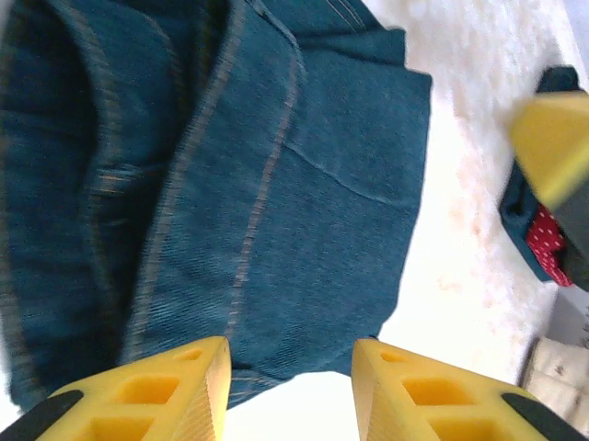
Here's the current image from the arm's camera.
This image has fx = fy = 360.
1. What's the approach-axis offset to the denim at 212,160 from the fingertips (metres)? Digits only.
0.060
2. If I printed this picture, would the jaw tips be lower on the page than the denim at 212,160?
yes
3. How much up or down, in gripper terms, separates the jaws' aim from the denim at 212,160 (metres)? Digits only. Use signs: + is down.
-0.035
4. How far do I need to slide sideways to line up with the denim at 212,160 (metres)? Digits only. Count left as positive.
+0.029
